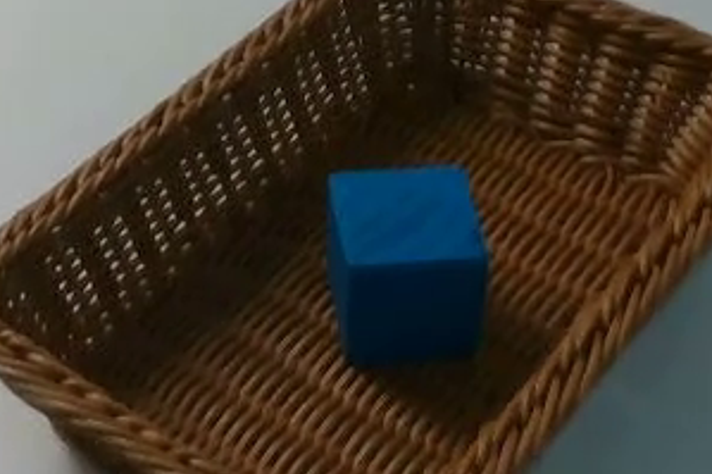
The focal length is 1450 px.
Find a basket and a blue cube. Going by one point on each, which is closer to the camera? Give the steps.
Basket: at (151, 306), depth ≈ 54.0 cm
Blue cube: at (406, 234), depth ≈ 48.6 cm
Depths: 48.6 < 54.0
Closer: blue cube
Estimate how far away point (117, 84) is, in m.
0.647
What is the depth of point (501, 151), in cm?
59.4
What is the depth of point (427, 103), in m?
0.617
